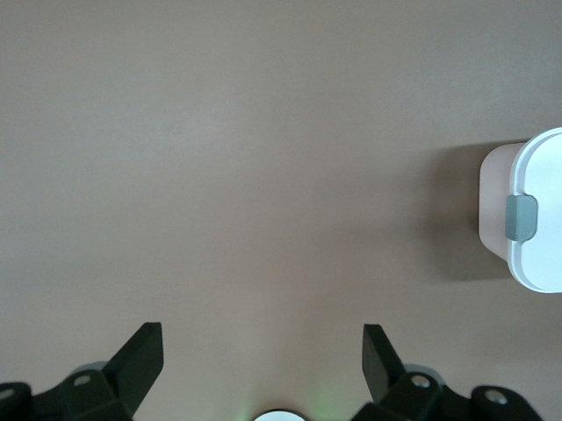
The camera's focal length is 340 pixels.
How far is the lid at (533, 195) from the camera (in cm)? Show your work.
Real span ≈ 21.9 cm
Edges: (533, 138), (533, 289)
Apparent span = 289 − 138 = 151 px
Distance = focal length × real span ÷ apparent span = 340 × 21.9 ÷ 151 = 49.3 cm
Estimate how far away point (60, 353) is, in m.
0.698
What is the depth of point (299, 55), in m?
0.583
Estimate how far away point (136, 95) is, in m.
0.600
